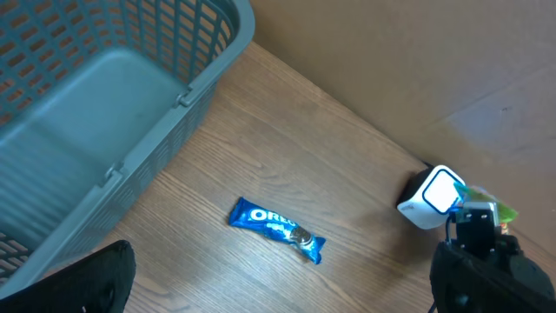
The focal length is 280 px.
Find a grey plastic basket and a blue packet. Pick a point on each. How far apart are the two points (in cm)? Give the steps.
Grey plastic basket: at (115, 64), depth ~ 54.8 cm
Blue packet: at (252, 217), depth ~ 51.6 cm
Difference across the image ~ 39.9 cm
Depth difference = 54.8 - 51.6 = 3.2 cm
Distance = sqrt(difference across the image**2 + depth difference**2) = sqrt(39.9**2 + 3.2**2) = 40.0 cm
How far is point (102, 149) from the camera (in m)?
0.499
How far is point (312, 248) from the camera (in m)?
0.522
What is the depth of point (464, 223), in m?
0.454
